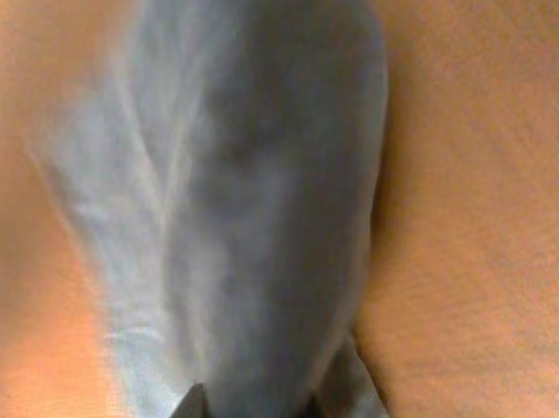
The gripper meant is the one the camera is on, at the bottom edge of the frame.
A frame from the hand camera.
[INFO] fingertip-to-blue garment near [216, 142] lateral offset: Left 0.6 cm
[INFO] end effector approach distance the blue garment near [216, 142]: 9.3 cm
